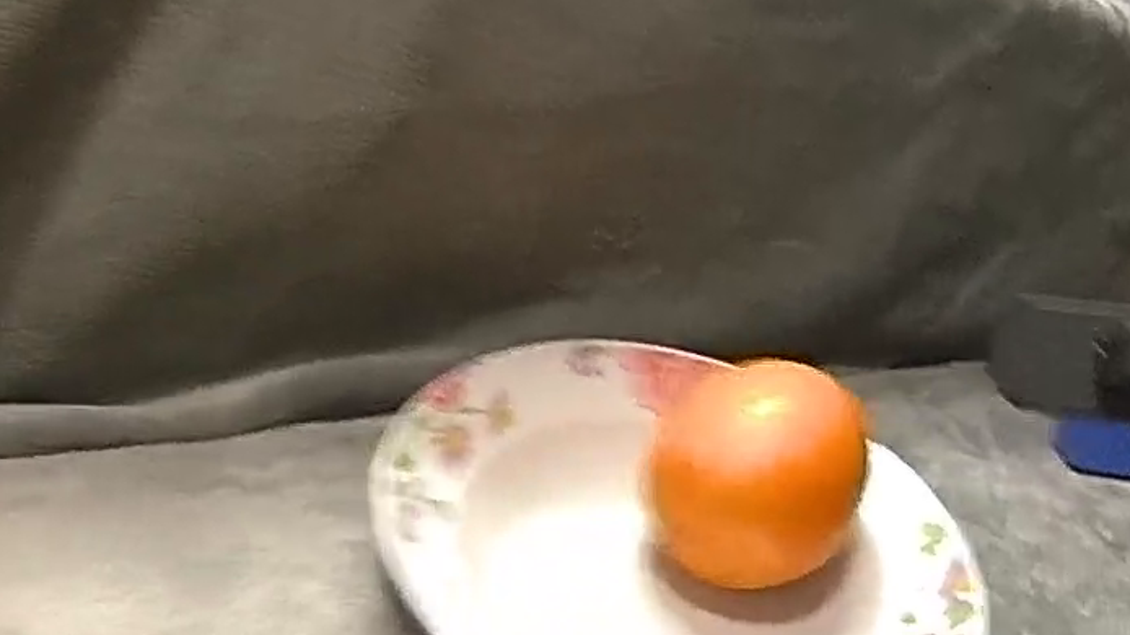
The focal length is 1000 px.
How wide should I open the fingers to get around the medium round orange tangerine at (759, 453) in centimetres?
about 6.2cm
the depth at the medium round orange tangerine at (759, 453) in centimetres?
about 26.6cm
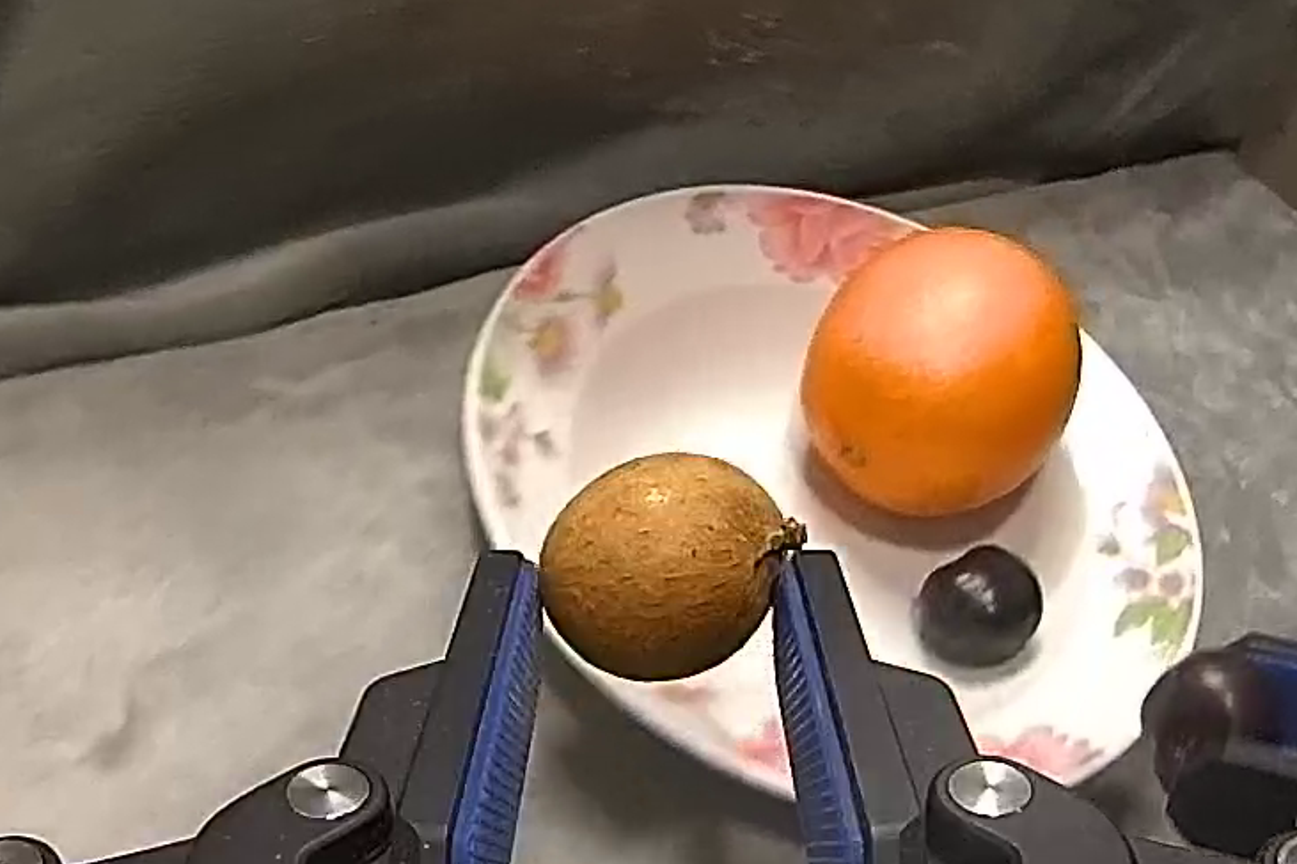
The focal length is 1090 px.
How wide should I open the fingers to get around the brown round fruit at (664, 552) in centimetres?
about 2.7cm
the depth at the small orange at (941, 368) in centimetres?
about 22.5cm
